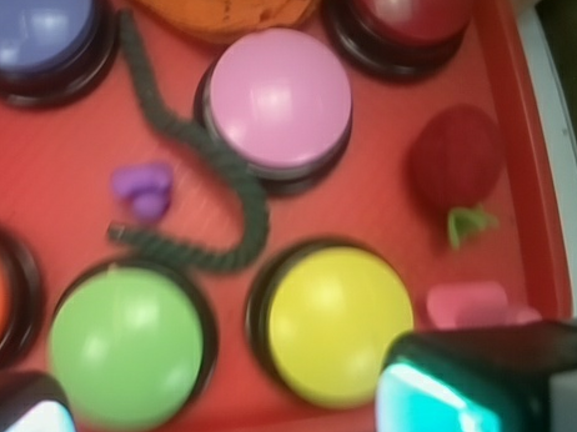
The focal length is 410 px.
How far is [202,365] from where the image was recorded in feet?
0.615

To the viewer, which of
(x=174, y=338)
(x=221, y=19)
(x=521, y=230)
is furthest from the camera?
(x=521, y=230)

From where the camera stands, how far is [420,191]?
250 mm

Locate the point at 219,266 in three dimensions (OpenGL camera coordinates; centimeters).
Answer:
(-3.6, -2.6, -21.4)

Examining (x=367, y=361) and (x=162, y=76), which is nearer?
(x=367, y=361)

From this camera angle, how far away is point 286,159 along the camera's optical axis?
20.3 cm

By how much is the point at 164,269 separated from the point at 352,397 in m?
0.112

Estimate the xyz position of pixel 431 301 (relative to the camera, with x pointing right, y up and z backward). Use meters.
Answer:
(0.078, -0.047, -0.232)

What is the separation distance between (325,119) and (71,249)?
0.486ft

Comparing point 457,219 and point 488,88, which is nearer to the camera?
point 457,219

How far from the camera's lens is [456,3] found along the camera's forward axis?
23.6cm

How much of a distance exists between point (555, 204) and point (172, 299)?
0.225m

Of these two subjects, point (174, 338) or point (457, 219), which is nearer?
point (174, 338)

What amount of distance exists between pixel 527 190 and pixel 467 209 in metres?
0.059

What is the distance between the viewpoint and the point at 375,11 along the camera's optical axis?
22.8cm

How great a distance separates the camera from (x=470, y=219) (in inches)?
8.82

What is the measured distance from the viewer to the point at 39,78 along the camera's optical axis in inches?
7.93

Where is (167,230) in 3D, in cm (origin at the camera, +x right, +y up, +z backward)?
(-6.5, -0.7, -21.8)

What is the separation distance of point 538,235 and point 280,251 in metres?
0.154

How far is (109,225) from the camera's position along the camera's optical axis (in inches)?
8.09

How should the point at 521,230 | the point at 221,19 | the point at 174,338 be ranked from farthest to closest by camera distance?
the point at 521,230, the point at 221,19, the point at 174,338

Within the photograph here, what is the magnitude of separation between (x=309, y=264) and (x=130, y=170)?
0.320 ft

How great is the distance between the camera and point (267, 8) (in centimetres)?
22.2
